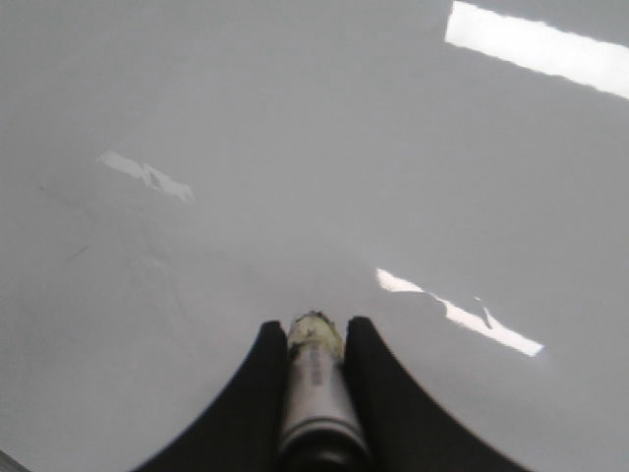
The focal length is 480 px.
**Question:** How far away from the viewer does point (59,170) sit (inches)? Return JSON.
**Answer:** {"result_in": 12.3}

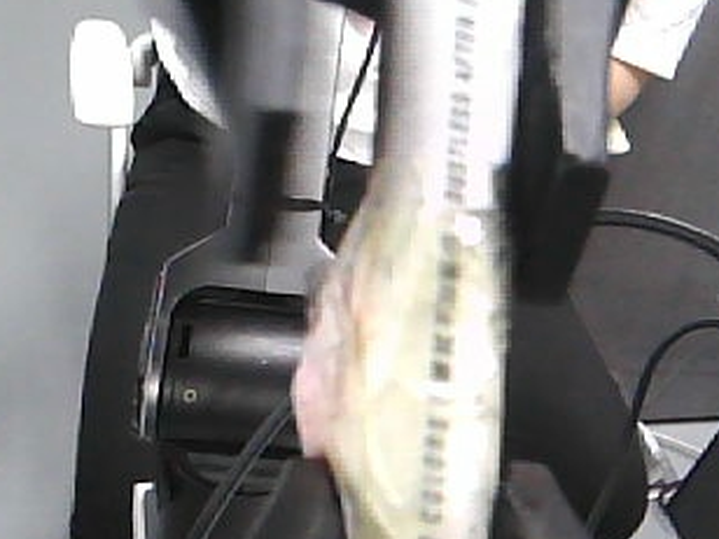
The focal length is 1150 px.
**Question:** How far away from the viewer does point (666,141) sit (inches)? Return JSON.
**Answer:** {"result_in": 53.2}

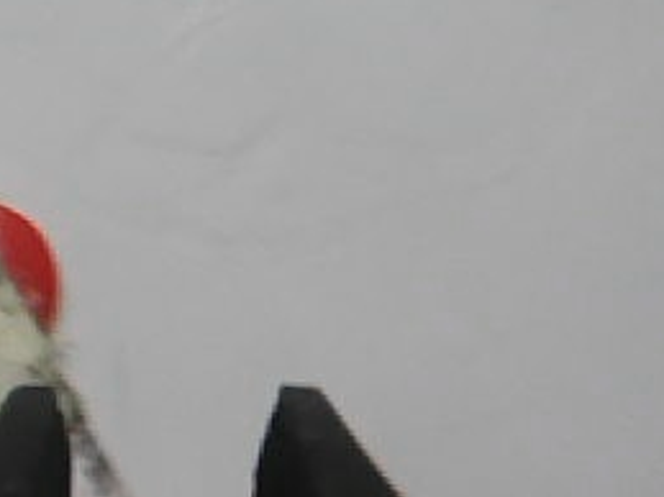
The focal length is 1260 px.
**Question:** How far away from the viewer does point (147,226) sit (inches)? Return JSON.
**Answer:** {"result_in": 8.9}

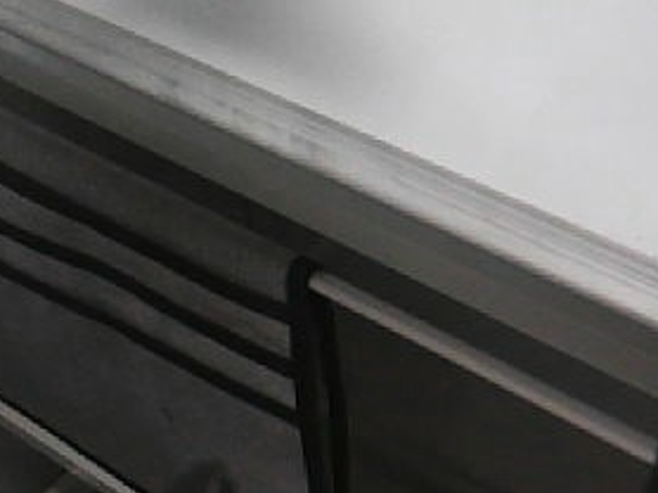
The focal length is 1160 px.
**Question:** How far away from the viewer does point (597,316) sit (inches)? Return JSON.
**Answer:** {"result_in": 14.1}

